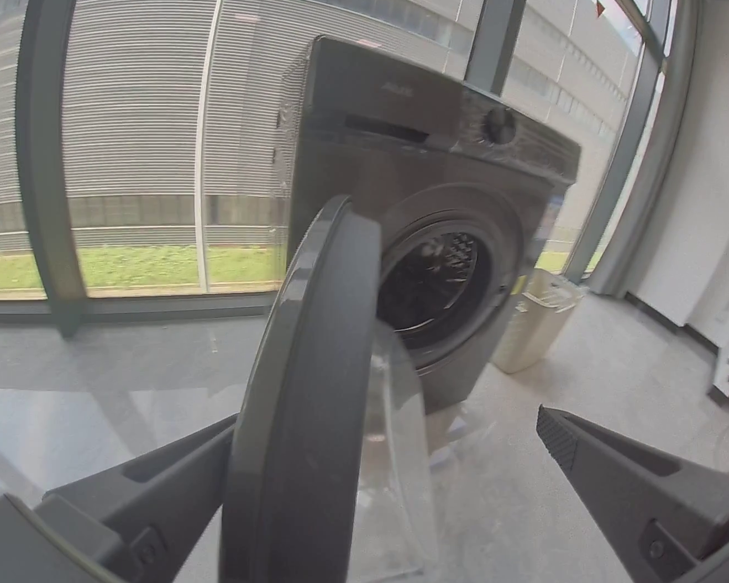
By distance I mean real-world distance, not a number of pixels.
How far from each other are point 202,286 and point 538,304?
3.998 ft

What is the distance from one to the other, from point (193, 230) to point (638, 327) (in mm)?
2704

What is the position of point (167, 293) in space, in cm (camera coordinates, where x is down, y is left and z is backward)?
(1.7, 75.0, -98.8)

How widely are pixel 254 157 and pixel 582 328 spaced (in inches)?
74.26

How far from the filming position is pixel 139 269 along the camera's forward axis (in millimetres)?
906

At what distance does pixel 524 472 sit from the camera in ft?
2.26

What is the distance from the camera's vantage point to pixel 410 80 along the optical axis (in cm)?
29.9

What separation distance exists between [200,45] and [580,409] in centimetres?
181.0

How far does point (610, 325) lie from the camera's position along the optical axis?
1.51 m

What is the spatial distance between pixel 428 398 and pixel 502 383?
1.361 ft

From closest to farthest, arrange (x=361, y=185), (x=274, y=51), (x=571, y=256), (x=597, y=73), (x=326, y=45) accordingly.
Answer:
1. (x=326, y=45)
2. (x=361, y=185)
3. (x=274, y=51)
4. (x=597, y=73)
5. (x=571, y=256)

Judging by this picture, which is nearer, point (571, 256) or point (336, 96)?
point (336, 96)

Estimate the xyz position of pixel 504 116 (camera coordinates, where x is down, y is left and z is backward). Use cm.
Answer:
(-26.6, -21.0, -35.7)

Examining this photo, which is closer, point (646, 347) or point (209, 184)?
point (209, 184)

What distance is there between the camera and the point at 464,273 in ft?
2.13

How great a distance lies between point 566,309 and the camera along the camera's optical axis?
965mm

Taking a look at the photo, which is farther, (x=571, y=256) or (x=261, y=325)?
(x=571, y=256)

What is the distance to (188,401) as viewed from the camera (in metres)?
0.73

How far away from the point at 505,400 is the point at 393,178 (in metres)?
0.91

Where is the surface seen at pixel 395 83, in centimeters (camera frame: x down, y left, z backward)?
(-25.2, -3.3, -29.4)

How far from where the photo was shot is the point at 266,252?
41.72 inches

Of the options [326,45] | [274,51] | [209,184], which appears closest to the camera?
[326,45]

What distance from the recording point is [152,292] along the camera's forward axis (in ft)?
3.17
